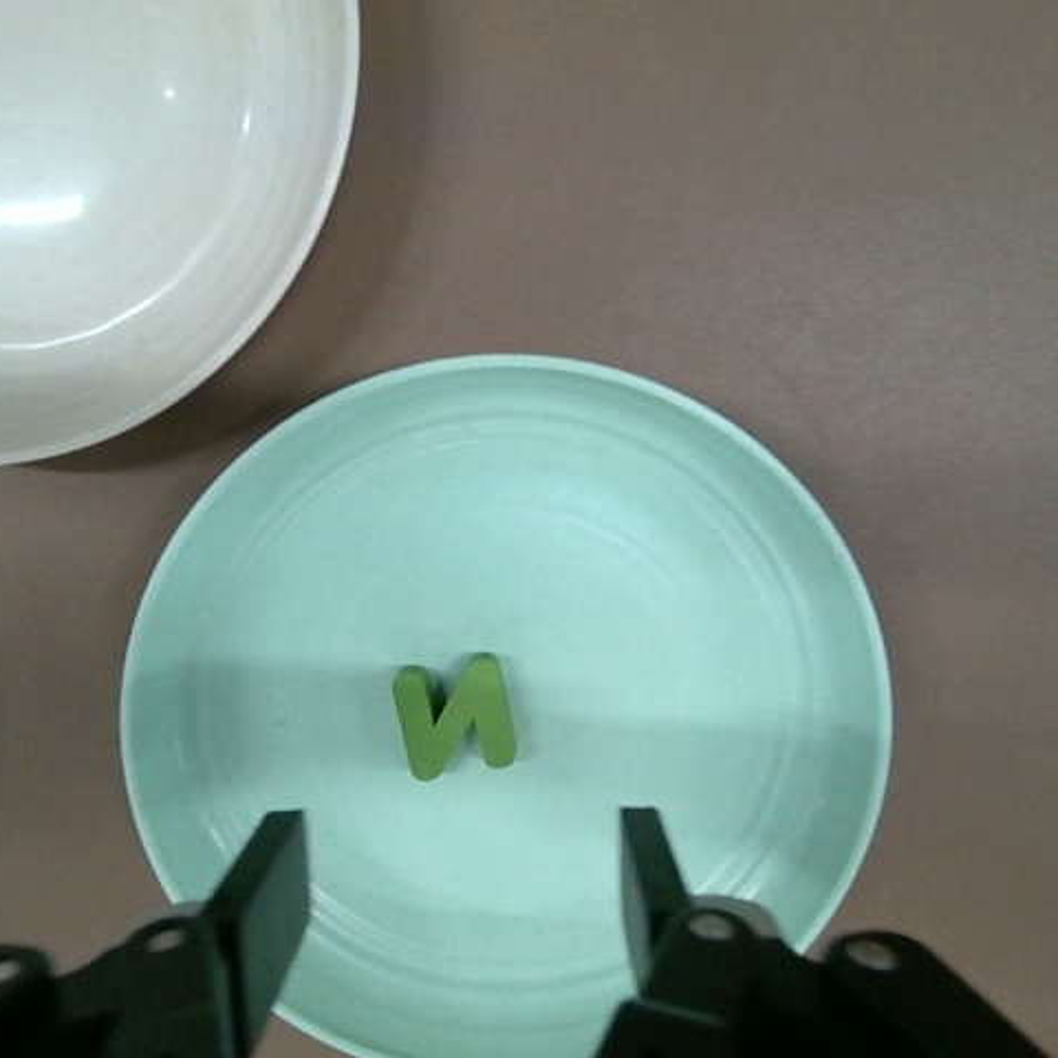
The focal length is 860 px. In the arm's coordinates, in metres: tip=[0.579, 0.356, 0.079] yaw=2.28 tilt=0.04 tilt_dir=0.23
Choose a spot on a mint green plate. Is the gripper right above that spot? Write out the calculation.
Mint green plate: at (735, 554)
Where the gripper would land: (480, 713)
Error right in the picture ≈ 0.070 m
Error up in the picture ≈ 0.043 m
Picture right, in the arm's axes = (cos(yaw), sin(yaw)) = (cos(2.28), sin(2.28)) = (-0.651, 0.759)
Picture up, in the arm's axes = (-sin(yaw), cos(yaw)) = (-0.759, -0.651)
Move = error right × picture right + error up × picture up = 0.070 × (-0.651, 0.759) + 0.043 × (-0.759, -0.651) = (-0.078, 0.025) m
Target = tip + move = (0.579, 0.356) + (-0.078, 0.025) = (0.501, 0.381) m
Distance to move = √((-0.078)² + 0.025²) = 0.082 m
Lined up (within 0.02 m)? 0.082 ≥ 0.02, so no
